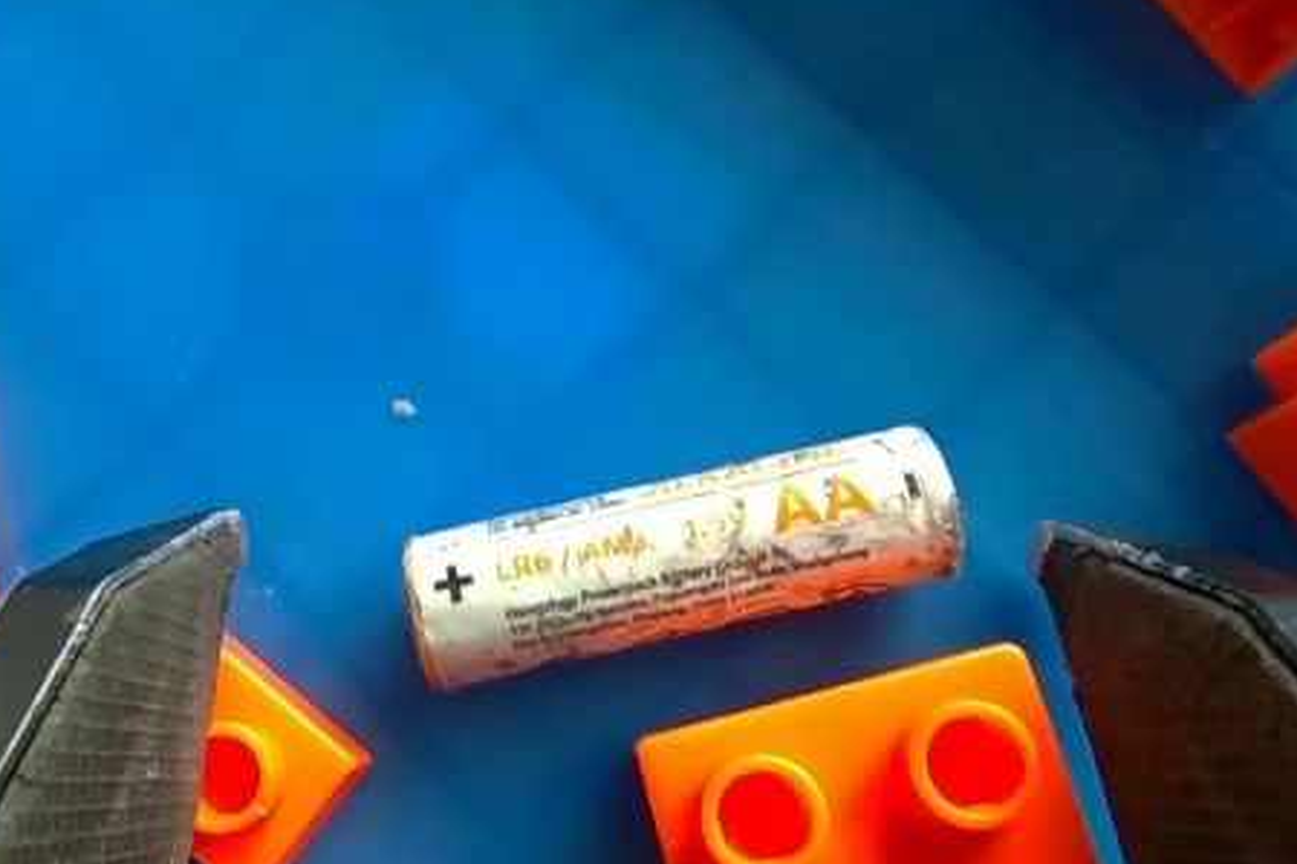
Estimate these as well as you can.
The silver battery has a width of 1.4 cm.
In the real world, the longest dimension of the silver battery is about 4.9 cm.
The silver battery is at a depth of 10.2 cm.
